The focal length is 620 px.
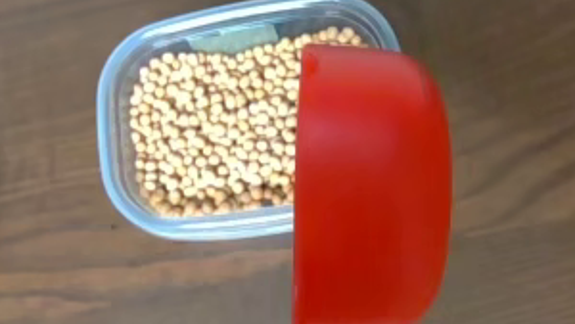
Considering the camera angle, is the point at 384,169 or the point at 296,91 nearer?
the point at 384,169

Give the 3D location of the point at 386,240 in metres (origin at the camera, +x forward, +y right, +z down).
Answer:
(0.095, 0.015, 0.012)

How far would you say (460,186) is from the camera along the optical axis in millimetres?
364

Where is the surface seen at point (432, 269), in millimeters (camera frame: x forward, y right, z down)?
(98, 23, 17)

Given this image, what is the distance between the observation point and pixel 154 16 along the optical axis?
42.0 cm

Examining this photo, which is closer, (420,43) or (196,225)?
(196,225)

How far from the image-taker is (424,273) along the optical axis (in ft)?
0.319

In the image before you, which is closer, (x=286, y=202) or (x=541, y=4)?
(x=286, y=202)

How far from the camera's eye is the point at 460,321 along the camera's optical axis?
1.131ft

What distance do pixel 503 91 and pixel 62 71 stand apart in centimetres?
28.4

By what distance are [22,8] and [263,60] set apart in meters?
0.197

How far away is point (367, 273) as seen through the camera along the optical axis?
94 millimetres

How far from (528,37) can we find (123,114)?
244 mm

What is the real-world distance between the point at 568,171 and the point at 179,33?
23.3 cm

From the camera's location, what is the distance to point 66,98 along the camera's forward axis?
414 mm

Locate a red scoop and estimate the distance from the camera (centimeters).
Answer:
(374, 185), 9.4 centimeters

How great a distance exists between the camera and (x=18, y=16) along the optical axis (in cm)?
43.4

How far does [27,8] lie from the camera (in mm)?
435
